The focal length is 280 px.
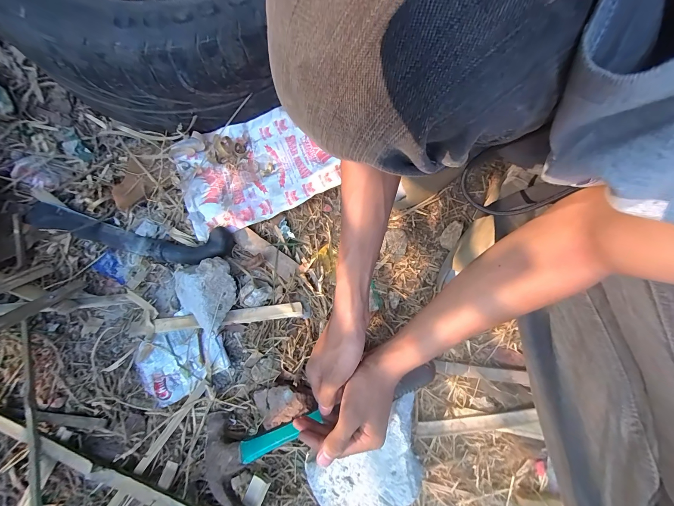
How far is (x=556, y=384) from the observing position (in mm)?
262

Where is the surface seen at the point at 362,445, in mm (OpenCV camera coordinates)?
(28, 209, 310)

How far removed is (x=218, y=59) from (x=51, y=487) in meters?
0.647

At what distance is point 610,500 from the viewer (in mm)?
199

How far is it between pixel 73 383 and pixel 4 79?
56.5cm

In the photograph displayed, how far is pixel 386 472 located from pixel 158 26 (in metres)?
0.637

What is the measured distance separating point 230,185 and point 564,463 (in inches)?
21.78

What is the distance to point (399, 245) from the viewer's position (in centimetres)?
49.4

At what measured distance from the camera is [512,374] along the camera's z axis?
0.419m

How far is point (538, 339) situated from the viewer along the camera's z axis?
292mm

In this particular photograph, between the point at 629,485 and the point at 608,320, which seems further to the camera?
the point at 608,320

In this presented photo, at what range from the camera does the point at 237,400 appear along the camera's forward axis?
43.4 cm

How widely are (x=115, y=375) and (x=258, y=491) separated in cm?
27.9

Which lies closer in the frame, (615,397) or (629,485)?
(629,485)

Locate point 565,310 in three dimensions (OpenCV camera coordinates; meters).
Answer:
(0.226, 0.056, 0.281)

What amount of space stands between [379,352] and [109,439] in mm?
414

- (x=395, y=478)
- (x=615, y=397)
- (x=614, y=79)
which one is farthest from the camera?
(x=395, y=478)

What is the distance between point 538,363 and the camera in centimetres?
28.7

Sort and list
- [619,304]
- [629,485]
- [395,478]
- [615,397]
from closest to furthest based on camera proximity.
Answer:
[629,485] → [615,397] → [619,304] → [395,478]

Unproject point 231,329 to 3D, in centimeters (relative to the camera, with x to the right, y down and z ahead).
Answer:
(-17.2, 12.5, 46.4)

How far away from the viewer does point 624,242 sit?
197mm

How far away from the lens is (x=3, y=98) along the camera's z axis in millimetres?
505

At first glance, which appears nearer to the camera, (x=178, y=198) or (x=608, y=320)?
(x=608, y=320)
